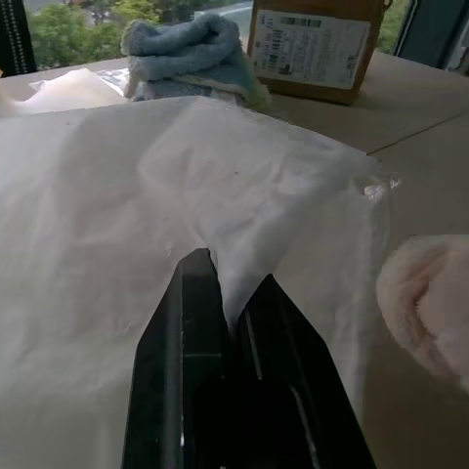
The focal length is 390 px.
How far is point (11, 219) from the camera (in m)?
0.131
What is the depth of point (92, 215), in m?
0.125
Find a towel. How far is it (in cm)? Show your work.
Position in the image: (196, 58)
Endpoints: (125, 54), (249, 62)
Span in the image = √((249 - 125)² + (62 - 54)²) = 124 px
Real span ≈ 12.1 cm
Depth = focal length × real span / span in the image = 390 × 12.1 / 124 = 38.1 cm
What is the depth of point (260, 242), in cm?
7.3
